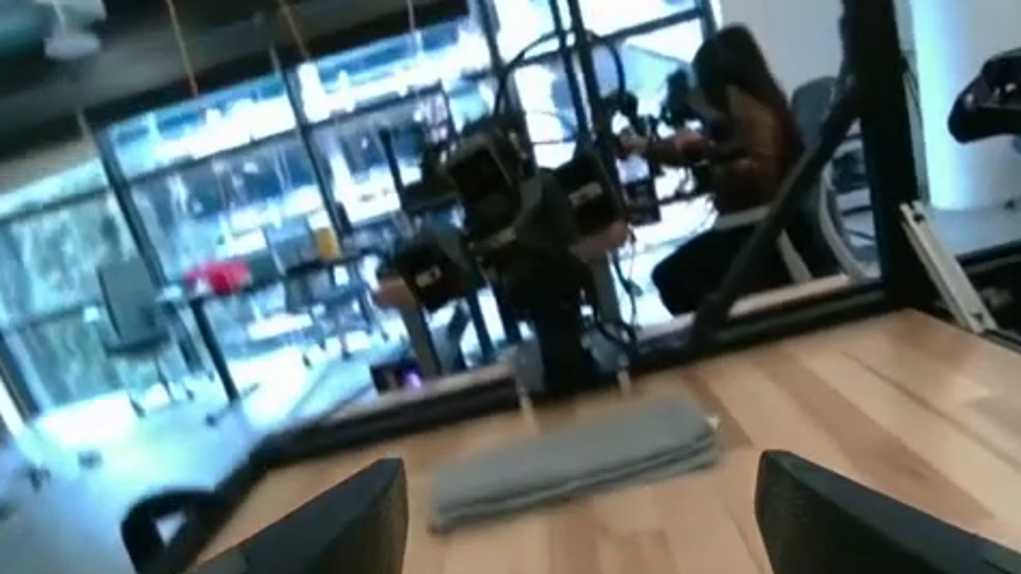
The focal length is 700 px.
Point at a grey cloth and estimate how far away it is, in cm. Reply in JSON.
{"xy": [652, 441], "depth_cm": 56.3}
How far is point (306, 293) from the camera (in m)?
4.155
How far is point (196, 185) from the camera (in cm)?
403.0
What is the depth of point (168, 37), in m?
3.873
